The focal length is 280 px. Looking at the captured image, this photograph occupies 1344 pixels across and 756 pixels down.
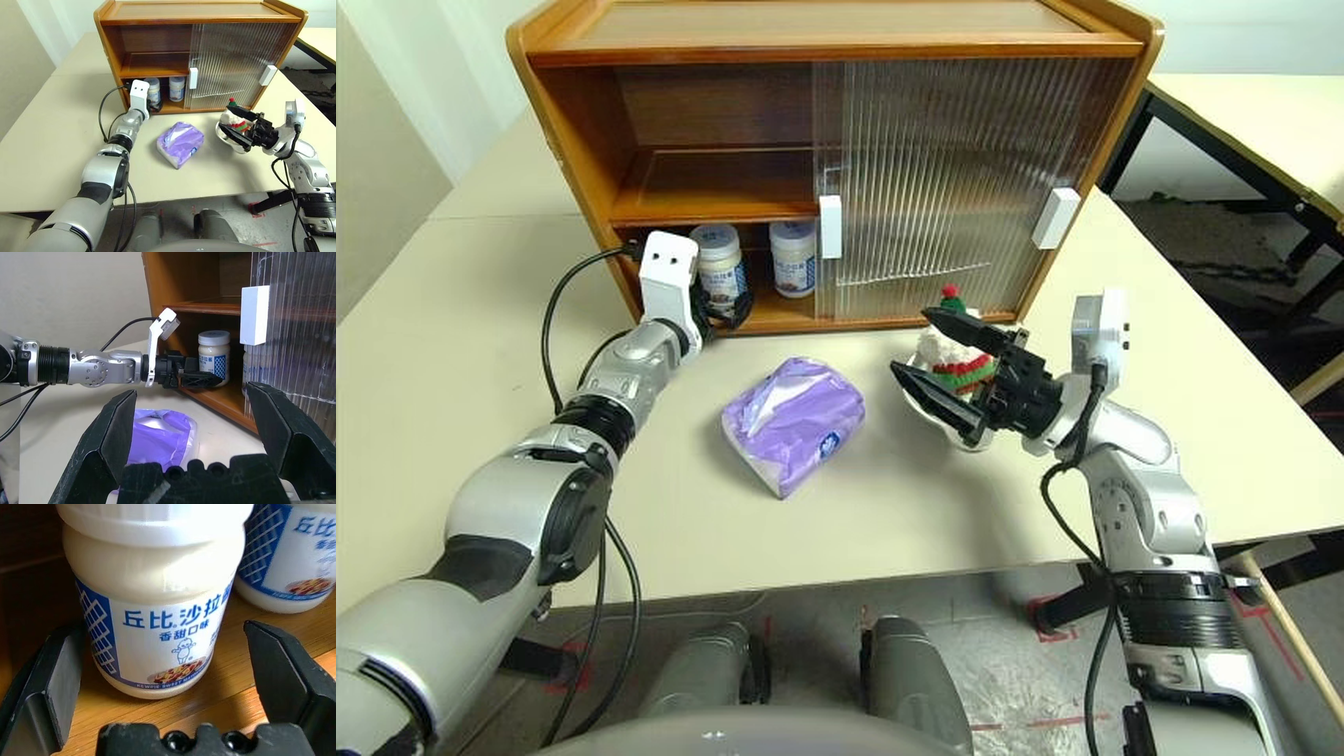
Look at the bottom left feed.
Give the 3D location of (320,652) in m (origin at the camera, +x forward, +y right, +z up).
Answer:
(0.146, 0.076, -0.011)

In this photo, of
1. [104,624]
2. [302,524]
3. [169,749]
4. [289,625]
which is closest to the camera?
[169,749]

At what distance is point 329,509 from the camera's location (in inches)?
4.32

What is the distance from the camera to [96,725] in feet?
0.39

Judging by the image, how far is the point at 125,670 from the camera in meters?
0.10

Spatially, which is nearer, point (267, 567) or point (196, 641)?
point (196, 641)

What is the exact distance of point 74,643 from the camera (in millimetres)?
94

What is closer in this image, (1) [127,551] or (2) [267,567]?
(1) [127,551]

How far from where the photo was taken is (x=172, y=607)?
0.263 ft

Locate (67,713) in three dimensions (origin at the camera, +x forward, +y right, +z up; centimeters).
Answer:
(8.4, -3.0, -2.5)

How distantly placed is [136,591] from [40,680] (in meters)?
0.03

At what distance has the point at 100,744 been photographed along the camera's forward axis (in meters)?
0.06

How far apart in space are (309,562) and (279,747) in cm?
9.8

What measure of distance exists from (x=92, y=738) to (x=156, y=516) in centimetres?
9.3

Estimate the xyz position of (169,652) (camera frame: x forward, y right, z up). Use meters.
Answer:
(0.097, 0.001, -0.007)

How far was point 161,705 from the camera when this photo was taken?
0.410 feet

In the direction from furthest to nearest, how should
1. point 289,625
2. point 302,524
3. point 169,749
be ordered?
point 289,625 > point 302,524 > point 169,749

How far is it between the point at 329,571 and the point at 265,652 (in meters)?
0.07

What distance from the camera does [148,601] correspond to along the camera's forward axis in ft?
0.25

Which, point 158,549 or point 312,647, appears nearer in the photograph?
point 158,549

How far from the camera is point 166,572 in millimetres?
71

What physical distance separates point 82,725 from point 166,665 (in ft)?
0.16

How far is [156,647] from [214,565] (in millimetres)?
33
